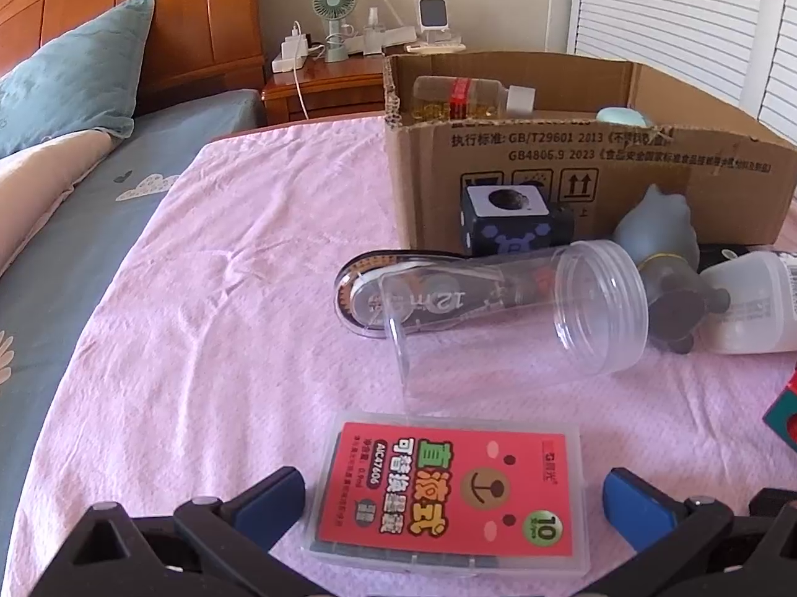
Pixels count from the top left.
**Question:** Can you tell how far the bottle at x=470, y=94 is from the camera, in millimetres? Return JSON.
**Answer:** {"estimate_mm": 296}

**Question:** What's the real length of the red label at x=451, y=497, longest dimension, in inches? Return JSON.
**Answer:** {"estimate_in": 3.1}

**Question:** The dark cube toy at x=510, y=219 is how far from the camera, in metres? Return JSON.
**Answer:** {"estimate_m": 0.180}

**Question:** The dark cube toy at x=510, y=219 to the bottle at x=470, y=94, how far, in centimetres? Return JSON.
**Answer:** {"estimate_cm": 18.0}

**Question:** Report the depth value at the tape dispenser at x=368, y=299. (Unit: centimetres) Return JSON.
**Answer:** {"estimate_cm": 18.2}

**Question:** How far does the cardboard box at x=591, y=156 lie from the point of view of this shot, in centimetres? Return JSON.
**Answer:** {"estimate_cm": 19.4}

